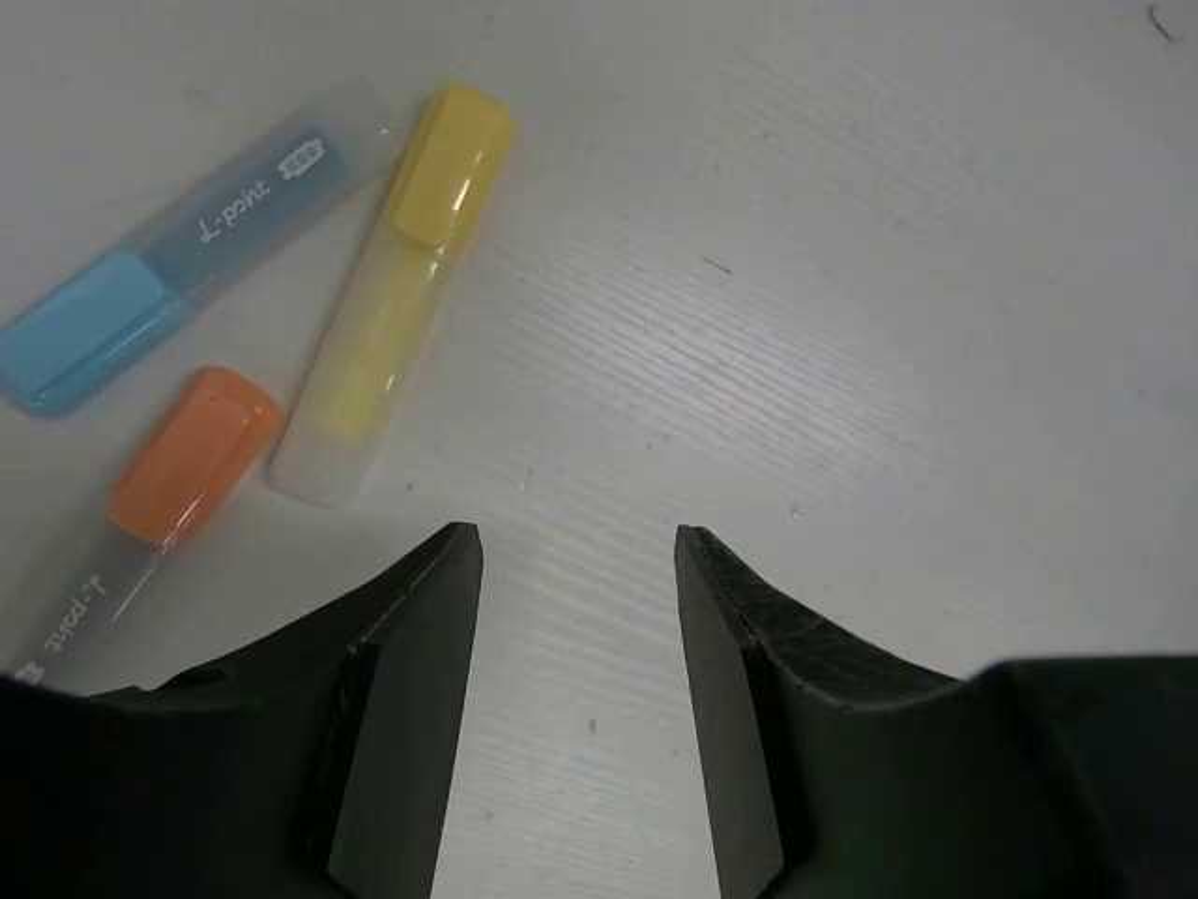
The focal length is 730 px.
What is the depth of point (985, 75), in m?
0.245
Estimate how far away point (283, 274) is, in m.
0.196
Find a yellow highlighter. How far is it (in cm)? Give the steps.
Location: (463, 139)
Opposite edges: (306, 498), (482, 93)
Size in pixels = √((482 - 306)² + (498 - 93)²) = 442 px
Real size ≈ 11.9 cm
Depth = focal length × real size / size in pixels = 730 × 11.9 / 442 = 19.7 cm
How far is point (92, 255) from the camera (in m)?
0.184
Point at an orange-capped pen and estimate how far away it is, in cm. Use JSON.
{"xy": [221, 420], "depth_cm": 18.1}
